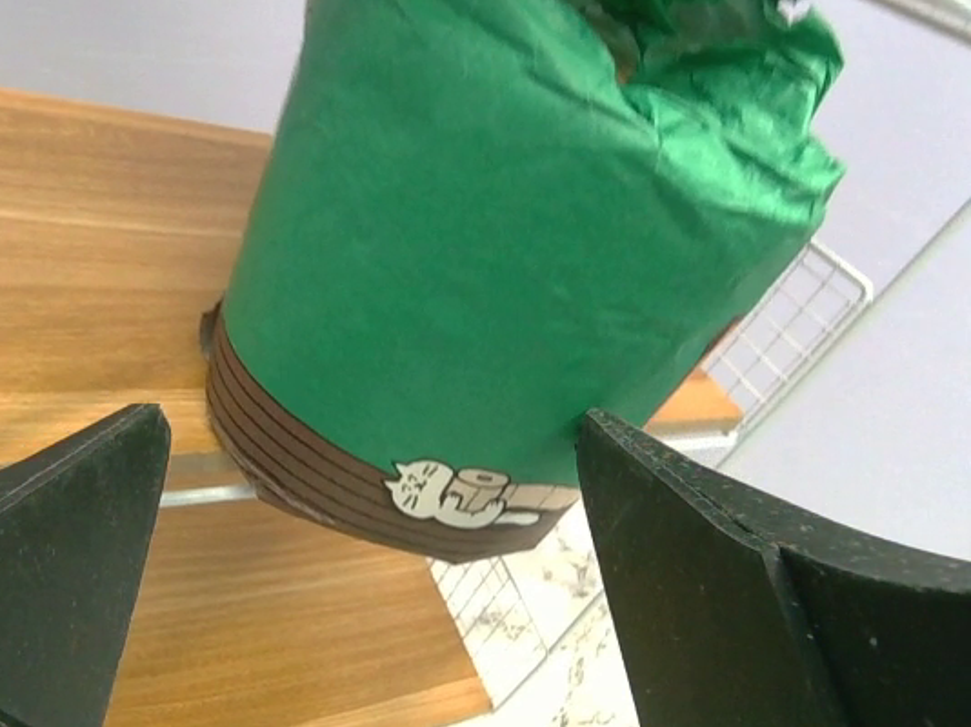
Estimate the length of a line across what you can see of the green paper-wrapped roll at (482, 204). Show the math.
Real size ≈ 9.4 cm
Endpoints: (273, 146), (769, 284)
Size in the image = √((769 − 273)² + (284 − 146)²) = 515 px
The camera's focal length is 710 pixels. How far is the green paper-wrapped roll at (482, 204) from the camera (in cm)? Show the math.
Depth = focal length × real size ÷ size in the image = 710 × 9.4 ÷ 515 = 13.0 cm
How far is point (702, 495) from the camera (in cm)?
9.5
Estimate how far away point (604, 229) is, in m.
0.117
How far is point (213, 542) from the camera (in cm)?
43.3
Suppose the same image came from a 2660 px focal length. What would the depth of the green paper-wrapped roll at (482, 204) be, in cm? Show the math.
Depth = focal length × real size ÷ size in the image = 2660 × 9.4 ÷ 515 = 48.6 cm
